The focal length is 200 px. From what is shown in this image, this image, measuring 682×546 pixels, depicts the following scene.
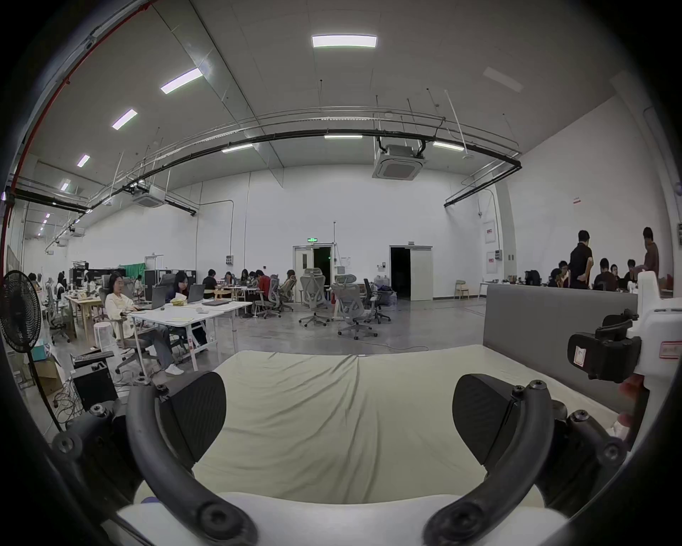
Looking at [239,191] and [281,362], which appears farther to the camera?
[239,191]

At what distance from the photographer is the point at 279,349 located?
109.26 inches

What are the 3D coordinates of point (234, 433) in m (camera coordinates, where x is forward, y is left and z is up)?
(0.546, 0.407, -0.609)

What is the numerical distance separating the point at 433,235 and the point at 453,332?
4992 millimetres

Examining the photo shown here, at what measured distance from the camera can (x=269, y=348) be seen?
2782 millimetres

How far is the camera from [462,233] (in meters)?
7.225

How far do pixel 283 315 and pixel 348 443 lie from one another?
15.921 ft

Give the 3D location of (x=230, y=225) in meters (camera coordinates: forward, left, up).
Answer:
(7.174, 4.400, 1.934)

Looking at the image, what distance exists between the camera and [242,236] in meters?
7.183

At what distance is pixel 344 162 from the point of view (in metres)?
7.028

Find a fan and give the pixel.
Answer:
(21, 310)

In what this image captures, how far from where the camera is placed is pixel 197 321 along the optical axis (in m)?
1.286

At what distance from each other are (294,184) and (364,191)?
2703 millimetres

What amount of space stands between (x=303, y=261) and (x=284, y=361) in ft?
20.329

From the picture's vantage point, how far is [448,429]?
1.833ft

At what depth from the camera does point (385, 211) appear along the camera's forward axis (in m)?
7.239

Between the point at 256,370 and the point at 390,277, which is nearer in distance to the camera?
the point at 256,370

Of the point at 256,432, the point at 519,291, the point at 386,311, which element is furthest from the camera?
the point at 386,311
